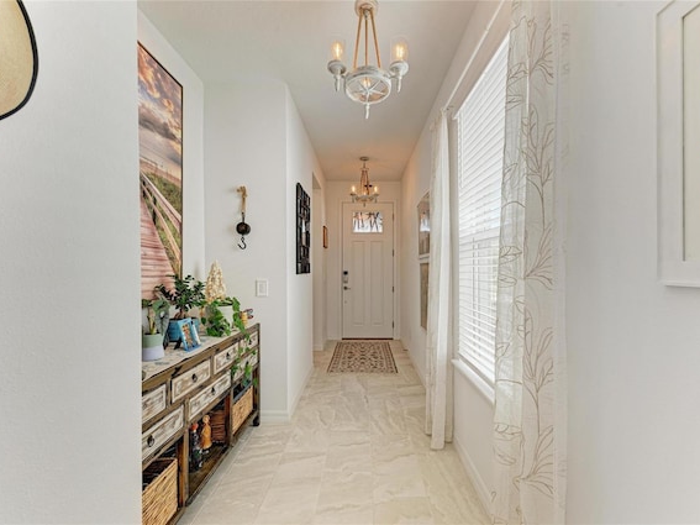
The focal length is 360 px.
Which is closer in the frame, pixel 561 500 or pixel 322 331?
pixel 561 500

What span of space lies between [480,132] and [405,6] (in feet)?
2.62

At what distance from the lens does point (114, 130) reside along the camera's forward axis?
0.90m

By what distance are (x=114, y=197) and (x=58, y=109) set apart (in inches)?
8.6

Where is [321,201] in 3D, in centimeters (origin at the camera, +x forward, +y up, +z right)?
(547, 91, -42)

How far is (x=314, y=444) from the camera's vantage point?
2471 millimetres

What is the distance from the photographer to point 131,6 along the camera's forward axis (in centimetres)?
96

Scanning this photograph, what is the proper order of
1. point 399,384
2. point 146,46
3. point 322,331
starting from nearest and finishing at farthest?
point 146,46 → point 399,384 → point 322,331

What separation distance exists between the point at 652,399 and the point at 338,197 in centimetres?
542

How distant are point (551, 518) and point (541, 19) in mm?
1551

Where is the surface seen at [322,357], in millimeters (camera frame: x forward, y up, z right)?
(4837, -1275, -354)

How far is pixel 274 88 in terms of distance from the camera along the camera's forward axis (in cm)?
286

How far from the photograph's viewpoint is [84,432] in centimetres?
78

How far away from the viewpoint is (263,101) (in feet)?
9.39

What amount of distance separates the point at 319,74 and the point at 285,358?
7.17ft

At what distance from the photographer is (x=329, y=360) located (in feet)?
15.4

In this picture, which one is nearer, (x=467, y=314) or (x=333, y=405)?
(x=467, y=314)

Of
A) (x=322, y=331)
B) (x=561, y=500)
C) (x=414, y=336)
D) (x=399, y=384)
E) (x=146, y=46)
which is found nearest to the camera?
(x=561, y=500)

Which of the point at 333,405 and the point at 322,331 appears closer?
the point at 333,405

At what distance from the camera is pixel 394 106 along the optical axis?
10.6 ft

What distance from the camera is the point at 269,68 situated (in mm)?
2629

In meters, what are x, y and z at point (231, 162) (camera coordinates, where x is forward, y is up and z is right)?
(2.84, 0.78, -0.92)

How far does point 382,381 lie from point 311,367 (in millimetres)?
823
